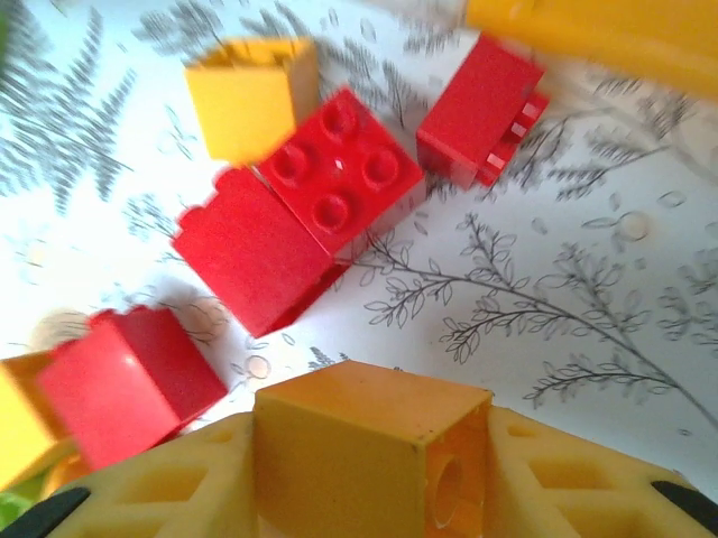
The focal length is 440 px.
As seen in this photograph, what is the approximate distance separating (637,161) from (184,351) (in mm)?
159

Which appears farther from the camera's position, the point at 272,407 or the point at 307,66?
the point at 307,66

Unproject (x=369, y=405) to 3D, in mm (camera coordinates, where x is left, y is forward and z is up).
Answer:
(-1, 79, -25)

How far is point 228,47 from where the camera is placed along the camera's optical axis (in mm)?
143

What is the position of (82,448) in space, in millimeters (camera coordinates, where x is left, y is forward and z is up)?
(83, 129, -54)

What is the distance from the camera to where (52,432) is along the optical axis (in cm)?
13.0

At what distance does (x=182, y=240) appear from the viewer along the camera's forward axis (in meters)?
0.123

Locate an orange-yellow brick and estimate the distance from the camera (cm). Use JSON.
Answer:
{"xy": [359, 442], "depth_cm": 6.9}

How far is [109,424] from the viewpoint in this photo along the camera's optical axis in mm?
128

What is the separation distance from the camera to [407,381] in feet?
0.313

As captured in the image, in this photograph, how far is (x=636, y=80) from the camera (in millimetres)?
135

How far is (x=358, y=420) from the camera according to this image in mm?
71

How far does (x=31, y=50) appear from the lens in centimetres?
16.7

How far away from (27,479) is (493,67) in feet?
0.611

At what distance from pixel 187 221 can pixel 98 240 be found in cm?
6.3

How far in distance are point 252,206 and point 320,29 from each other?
0.074 meters

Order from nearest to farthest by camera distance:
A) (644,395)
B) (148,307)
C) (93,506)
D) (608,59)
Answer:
1. (93,506)
2. (608,59)
3. (644,395)
4. (148,307)

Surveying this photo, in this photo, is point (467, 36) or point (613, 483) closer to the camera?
point (613, 483)
